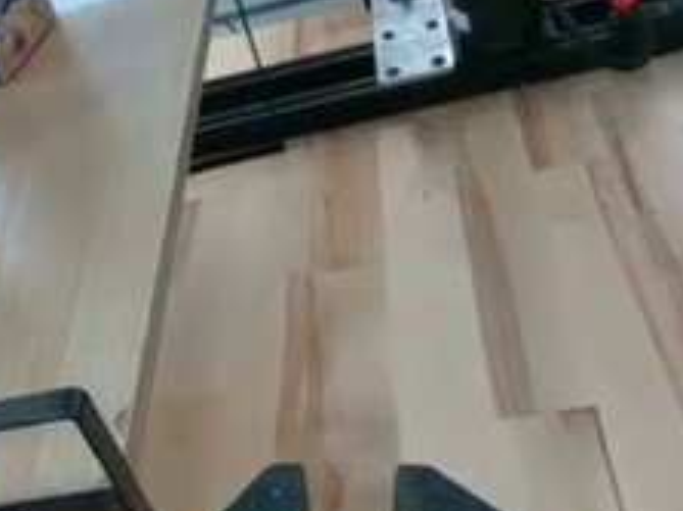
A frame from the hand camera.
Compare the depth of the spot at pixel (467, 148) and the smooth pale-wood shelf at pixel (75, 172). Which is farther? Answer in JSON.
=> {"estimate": "spot at pixel (467, 148)"}
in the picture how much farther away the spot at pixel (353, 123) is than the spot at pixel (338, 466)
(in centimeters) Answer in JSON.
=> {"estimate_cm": 22.4}
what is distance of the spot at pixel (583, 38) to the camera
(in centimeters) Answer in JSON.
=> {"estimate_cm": 64.7}
